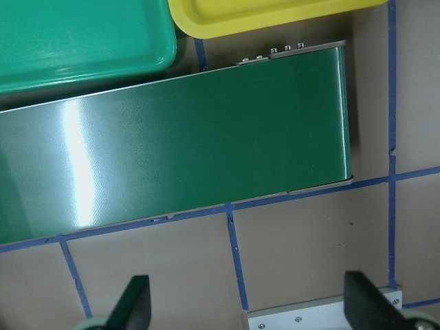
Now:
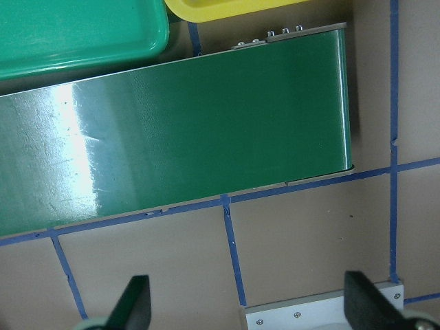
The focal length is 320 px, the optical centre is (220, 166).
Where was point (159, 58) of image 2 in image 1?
[166, 73]
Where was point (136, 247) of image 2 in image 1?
[142, 253]
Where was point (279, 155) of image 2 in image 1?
[281, 166]
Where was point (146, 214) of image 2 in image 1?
[152, 220]
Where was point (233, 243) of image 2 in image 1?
[236, 248]
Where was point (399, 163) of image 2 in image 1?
[397, 172]
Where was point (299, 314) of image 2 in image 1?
[300, 319]
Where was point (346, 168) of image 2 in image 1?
[345, 178]
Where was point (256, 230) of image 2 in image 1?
[258, 237]
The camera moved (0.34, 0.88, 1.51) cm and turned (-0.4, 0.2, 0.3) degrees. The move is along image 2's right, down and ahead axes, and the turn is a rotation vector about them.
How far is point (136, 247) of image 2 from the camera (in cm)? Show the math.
In image 1: (142, 253)
Lens distortion: small
Without the rotation = (142, 253) rotated by (0.4, -0.2, -0.3) degrees = (141, 251)
Parallax in x = 141 - 136 = 5 px, too small to triangulate
Depth by eye ≈ 45.8 cm
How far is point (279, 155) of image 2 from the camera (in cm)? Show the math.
In image 1: (281, 166)
Lens distortion: small
Without the rotation = (281, 166) rotated by (0.4, -0.2, -0.3) degrees = (280, 163)
Parallax in y = 163 - 155 = 8 px, too small to triangulate
Depth by eye ≈ 35.0 cm
